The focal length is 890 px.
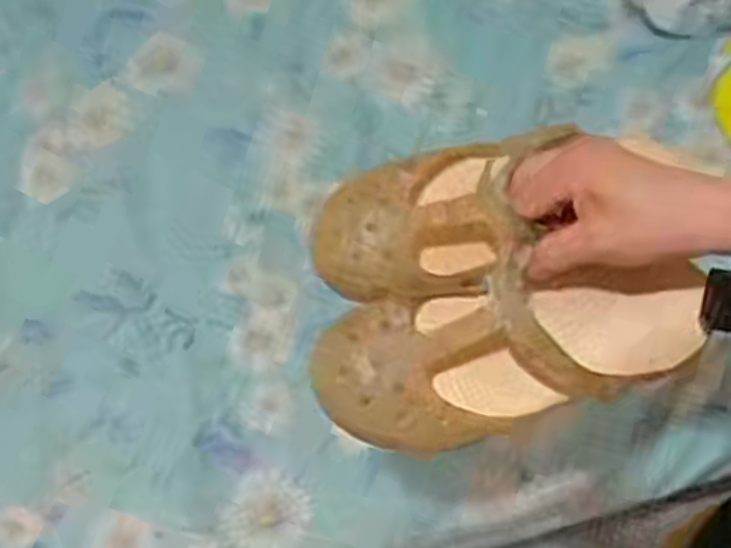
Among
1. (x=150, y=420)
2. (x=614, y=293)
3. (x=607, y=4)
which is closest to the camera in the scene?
(x=614, y=293)

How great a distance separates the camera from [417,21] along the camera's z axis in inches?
46.96

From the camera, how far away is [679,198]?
0.455 m

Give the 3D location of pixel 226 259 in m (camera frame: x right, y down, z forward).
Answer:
(-0.163, -0.017, 1.055)

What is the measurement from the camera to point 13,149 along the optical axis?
110.5cm

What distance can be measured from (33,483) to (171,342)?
0.216 meters

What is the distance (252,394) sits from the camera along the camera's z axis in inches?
39.73

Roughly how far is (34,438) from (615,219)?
779 mm

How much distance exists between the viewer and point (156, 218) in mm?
1065

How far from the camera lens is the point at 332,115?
3.596 feet

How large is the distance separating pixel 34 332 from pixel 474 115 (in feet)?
1.907

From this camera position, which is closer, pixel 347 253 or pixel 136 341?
pixel 347 253

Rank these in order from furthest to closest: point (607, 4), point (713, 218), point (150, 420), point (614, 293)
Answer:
point (607, 4)
point (150, 420)
point (614, 293)
point (713, 218)

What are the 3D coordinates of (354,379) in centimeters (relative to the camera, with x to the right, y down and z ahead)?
(-0.7, 6.2, 52.9)

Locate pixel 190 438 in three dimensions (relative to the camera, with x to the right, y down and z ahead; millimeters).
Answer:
(-196, 184, 1004)

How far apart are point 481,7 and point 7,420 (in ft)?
2.551

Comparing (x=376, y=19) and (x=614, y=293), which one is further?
(x=376, y=19)

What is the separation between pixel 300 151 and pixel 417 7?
0.267 metres

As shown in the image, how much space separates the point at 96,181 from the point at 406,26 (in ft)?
1.459

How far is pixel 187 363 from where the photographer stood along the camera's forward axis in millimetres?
1021

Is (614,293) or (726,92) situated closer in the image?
(614,293)

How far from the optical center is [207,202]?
1064 millimetres

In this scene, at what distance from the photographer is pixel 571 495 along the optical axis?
981 millimetres
